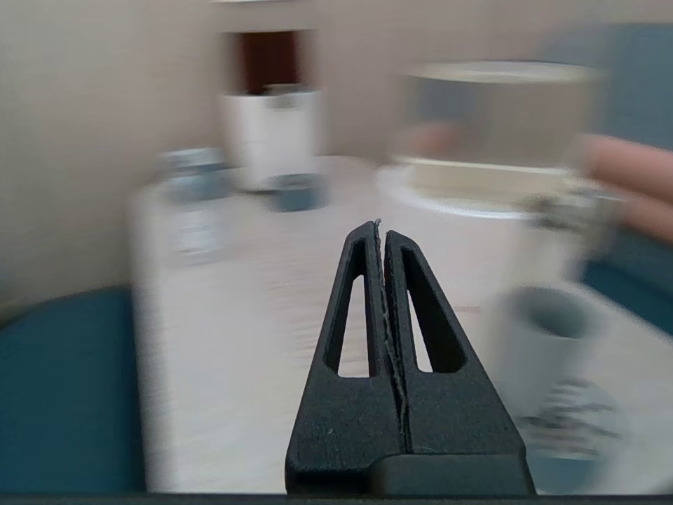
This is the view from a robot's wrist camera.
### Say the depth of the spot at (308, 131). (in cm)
114.8 cm

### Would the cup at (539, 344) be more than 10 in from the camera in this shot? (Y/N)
Y

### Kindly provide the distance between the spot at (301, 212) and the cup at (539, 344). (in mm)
743 mm

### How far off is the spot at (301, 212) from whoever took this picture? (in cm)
106.9 cm

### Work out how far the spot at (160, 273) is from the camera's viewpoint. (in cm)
81.8 cm

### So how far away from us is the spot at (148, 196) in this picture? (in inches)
46.5 in

